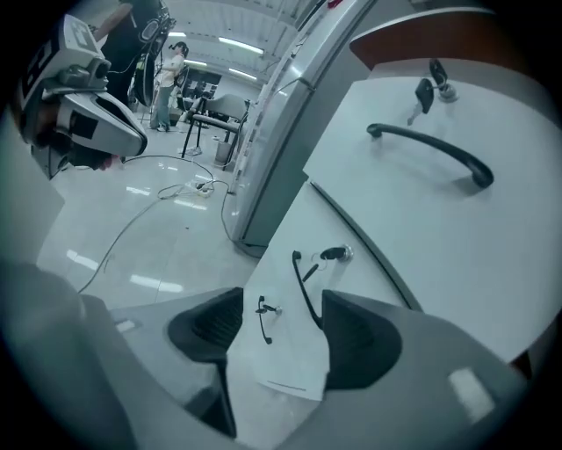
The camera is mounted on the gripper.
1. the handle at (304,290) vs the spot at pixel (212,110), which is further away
spot at pixel (212,110)
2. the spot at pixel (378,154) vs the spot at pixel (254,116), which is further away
spot at pixel (254,116)
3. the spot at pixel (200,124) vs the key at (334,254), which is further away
spot at pixel (200,124)
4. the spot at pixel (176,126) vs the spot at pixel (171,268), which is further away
spot at pixel (176,126)
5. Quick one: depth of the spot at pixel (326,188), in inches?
6
